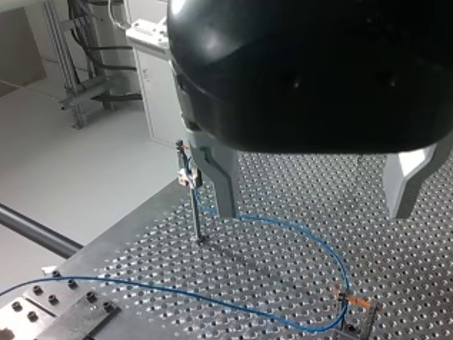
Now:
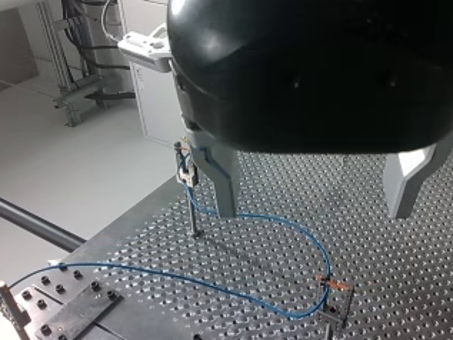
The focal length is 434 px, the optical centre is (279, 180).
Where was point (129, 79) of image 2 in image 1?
[136, 80]
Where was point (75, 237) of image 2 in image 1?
[71, 243]
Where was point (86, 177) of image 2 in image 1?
[91, 180]
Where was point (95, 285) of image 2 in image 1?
[90, 295]
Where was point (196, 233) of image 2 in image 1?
[200, 239]
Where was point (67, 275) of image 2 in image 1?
[62, 284]
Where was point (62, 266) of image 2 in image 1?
[55, 275]
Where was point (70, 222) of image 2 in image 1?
[75, 225]
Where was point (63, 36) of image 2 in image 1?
[69, 36]
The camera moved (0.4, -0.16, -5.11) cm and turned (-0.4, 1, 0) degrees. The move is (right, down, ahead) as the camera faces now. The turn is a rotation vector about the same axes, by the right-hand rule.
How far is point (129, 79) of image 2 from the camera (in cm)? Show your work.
Match in image 1: (136, 80)
Lens distortion: small
With the camera's turn undone = (136, 80) rotated by (0.4, -1, 0) degrees = (127, 76)
Parallax in y = 76 - 79 = -3 px, too small to triangulate
Estimated depth ≈ 244.9 cm
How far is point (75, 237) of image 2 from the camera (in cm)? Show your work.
Match in image 1: (71, 243)
Lens distortion: small
With the camera's turn undone = (71, 243) rotated by (0.4, -1, 0) degrees = (62, 240)
Parallax in x = 62 - 75 = -13 px
Pixels from centre = 62 - 279 = -217 px
Depth = (focal length * move right - pixels from centre * move ahead) / parallax = (434 * 0.4 - (-217) * (-5.11)) / (-13) = (173.6 - 1108.87) / (-13) = -935.27 / (-13) = 71.9 cm
